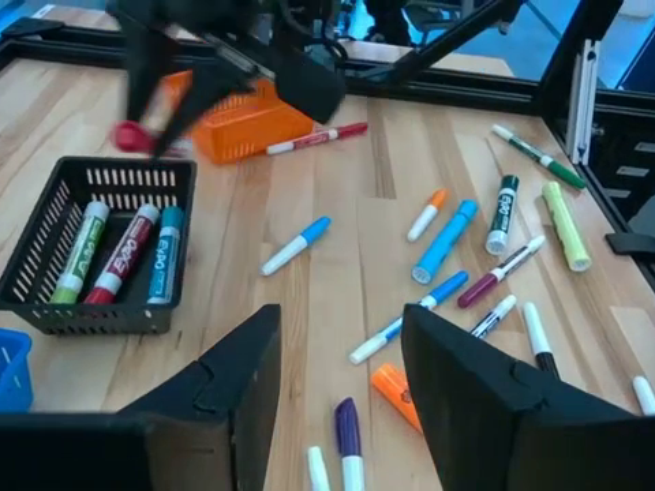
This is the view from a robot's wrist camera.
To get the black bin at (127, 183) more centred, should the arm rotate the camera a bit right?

no

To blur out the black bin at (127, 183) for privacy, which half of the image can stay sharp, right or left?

right

